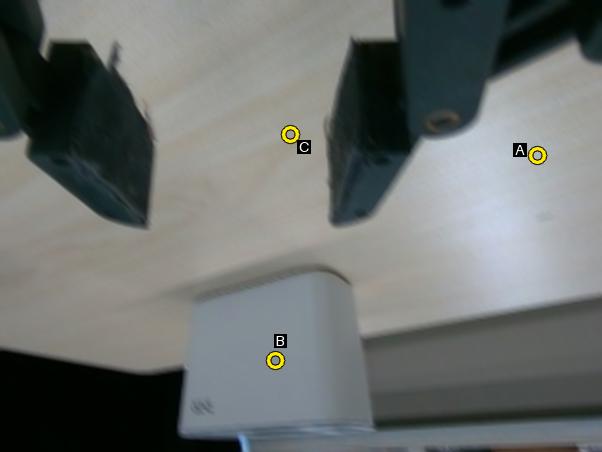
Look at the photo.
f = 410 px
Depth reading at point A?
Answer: around 0.214 m
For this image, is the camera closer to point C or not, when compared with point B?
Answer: yep
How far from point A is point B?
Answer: around 0.206 m
